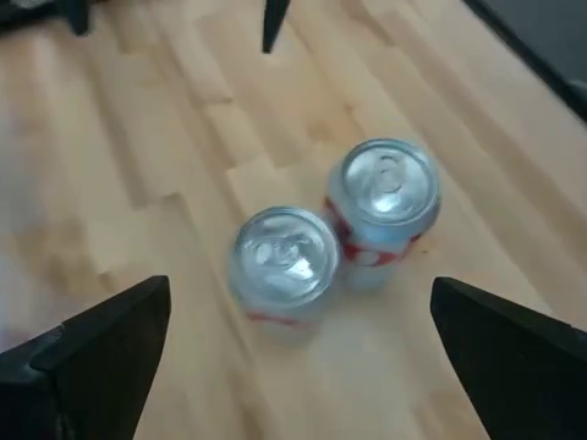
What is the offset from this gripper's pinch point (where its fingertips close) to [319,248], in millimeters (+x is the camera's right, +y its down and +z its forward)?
(10, -5, 97)

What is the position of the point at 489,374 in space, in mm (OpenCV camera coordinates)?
(42, 33, 86)

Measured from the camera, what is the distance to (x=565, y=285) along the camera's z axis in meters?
0.322

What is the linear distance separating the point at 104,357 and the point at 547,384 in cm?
7.9

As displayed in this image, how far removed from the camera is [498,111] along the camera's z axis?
0.395 m

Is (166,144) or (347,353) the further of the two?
(166,144)

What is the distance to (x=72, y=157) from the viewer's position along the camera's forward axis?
372 mm

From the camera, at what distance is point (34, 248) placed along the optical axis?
332 millimetres

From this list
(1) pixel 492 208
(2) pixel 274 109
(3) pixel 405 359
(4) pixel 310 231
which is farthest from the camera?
(2) pixel 274 109

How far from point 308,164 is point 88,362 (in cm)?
31.8

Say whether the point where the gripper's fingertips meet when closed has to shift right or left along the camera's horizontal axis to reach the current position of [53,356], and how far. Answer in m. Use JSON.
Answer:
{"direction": "left", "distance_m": 0.041}

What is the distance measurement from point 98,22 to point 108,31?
0.067 feet

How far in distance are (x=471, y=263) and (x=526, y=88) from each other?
20.4cm

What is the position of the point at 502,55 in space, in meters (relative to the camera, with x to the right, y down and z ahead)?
(0.217, -0.172, 0.427)

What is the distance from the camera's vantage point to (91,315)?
0.076m

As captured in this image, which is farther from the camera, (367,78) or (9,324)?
(367,78)

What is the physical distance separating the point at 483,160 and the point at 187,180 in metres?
0.271

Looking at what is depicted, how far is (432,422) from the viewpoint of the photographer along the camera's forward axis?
28.1 cm

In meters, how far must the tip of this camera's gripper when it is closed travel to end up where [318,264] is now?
0.093

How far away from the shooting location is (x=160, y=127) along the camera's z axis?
0.386 metres

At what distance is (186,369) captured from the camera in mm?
292

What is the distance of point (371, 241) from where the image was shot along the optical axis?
22.8 cm

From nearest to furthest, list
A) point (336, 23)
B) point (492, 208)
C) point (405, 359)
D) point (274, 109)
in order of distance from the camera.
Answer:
point (405, 359)
point (492, 208)
point (274, 109)
point (336, 23)

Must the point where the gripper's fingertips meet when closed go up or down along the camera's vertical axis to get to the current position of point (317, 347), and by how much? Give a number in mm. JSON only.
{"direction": "down", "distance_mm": 77}

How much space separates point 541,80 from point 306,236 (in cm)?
35.0

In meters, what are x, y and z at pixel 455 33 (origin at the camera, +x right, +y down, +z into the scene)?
(0.174, -0.202, 0.440)

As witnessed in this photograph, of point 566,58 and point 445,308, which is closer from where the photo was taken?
point 445,308
